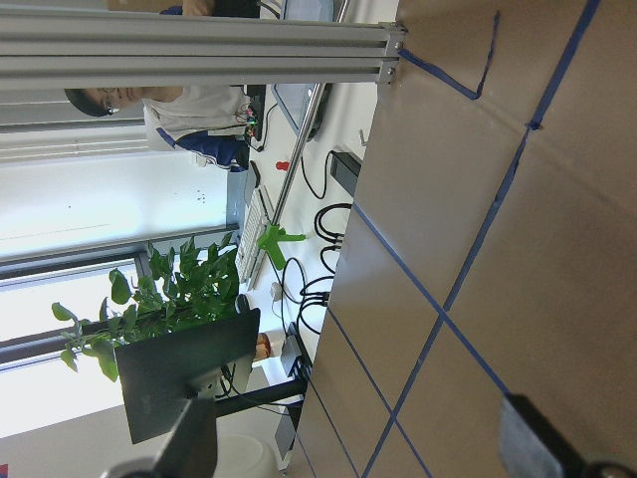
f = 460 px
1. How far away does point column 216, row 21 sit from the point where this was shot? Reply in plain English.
Point column 216, row 21 has a depth from the camera of 17.8 in.
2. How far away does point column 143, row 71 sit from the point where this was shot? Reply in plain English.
Point column 143, row 71 has a depth from the camera of 17.6 in.
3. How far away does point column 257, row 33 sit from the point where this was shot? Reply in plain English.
Point column 257, row 33 has a depth from the camera of 18.5 in.
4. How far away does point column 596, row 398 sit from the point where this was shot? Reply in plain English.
Point column 596, row 398 has a depth from the camera of 15.8 in.
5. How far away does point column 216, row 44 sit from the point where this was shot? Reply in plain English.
Point column 216, row 44 has a depth from the camera of 18.0 in.
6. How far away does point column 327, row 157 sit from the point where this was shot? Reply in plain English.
Point column 327, row 157 has a depth from the camera of 36.4 in.
